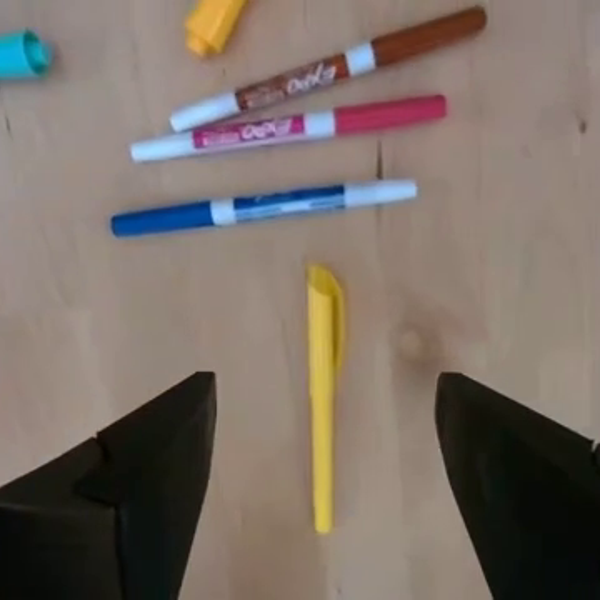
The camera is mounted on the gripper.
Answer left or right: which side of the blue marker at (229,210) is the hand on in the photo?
right
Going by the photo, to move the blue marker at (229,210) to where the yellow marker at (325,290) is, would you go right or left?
right
